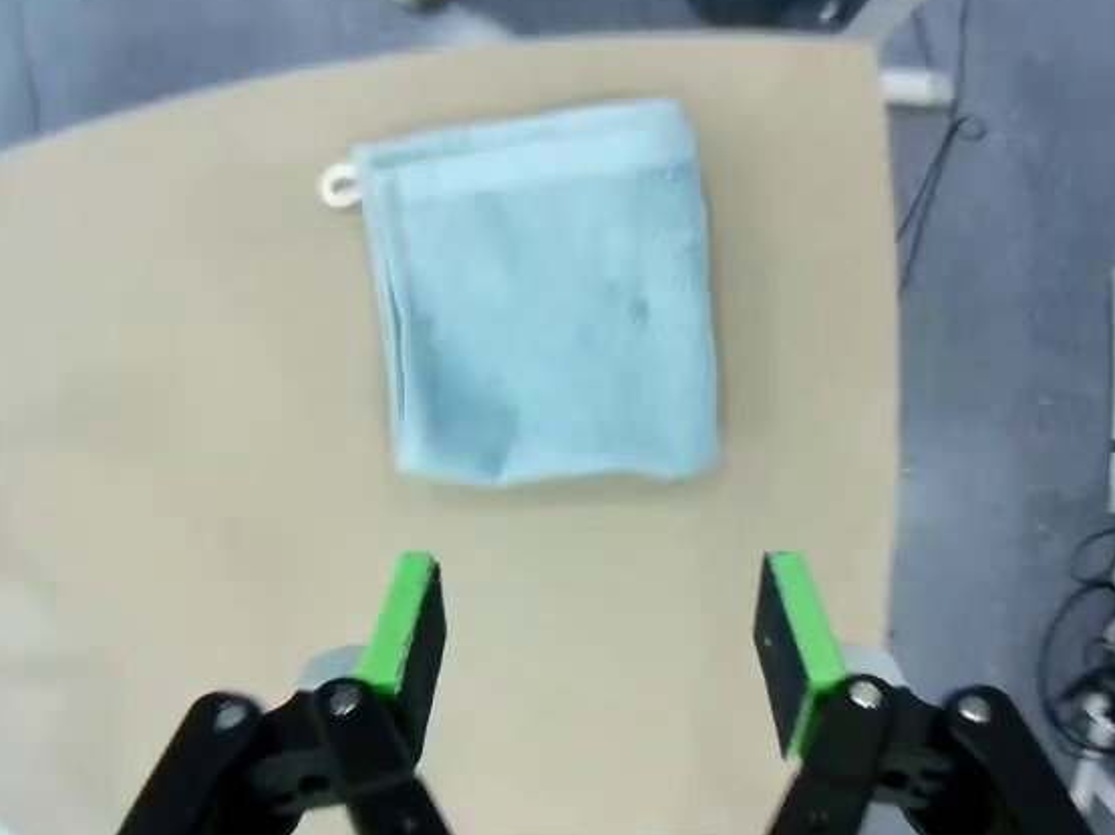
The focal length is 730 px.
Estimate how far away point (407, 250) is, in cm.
35.7
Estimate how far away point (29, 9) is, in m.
1.237
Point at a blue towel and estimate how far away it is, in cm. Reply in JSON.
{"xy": [538, 242], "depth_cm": 34.8}
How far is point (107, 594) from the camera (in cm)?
41.3
